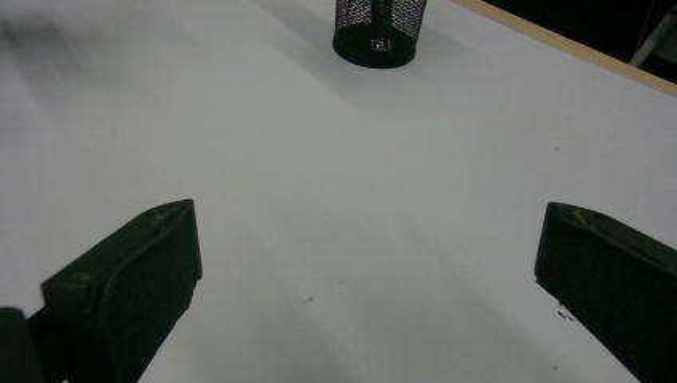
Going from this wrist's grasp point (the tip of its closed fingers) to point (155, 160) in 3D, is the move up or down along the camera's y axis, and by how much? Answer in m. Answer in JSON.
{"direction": "up", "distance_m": 0.027}

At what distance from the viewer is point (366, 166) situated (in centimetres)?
23.7

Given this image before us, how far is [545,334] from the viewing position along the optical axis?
0.552 feet

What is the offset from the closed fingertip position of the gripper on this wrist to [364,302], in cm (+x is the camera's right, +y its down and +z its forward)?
(0.5, 4.9, 6.1)

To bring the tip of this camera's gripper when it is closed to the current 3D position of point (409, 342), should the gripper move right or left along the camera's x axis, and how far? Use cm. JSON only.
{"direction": "right", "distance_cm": 2.5}

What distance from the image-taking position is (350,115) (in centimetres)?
27.3

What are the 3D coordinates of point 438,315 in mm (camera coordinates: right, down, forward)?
(50, 62, 171)

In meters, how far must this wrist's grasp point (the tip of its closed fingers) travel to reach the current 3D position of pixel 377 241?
0.089

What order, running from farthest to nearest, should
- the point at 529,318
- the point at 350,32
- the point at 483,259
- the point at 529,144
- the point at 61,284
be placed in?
the point at 350,32, the point at 529,144, the point at 483,259, the point at 529,318, the point at 61,284

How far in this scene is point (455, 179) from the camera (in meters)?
0.234

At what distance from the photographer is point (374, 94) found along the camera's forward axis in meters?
0.295

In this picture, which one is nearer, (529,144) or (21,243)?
(21,243)

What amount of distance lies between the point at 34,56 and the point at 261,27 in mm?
202

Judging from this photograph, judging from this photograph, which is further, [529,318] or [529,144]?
[529,144]

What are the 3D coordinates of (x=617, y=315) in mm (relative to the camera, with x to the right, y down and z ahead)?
(56, 25, 69)

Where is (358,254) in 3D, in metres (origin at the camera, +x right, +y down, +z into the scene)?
(0.011, 0.035, 0.191)

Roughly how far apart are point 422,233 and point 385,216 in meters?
0.024

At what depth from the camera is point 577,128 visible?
28.1cm

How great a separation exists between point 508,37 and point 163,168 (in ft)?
1.243

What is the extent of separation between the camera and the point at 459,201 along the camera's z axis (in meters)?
0.221

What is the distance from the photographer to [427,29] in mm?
386

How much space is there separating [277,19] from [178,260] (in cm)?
36.6

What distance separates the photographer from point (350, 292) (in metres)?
0.176

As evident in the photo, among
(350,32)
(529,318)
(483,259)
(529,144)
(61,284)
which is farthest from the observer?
(350,32)

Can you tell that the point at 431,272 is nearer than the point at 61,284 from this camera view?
No

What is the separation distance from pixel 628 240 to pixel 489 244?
0.137 meters

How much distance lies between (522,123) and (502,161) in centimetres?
5.7
